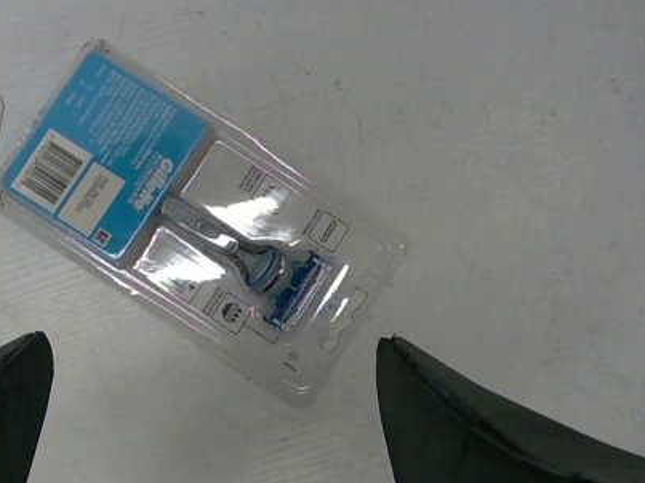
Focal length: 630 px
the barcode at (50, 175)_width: 22 millimetres
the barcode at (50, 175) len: 32 millimetres
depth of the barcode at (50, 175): 298 millimetres
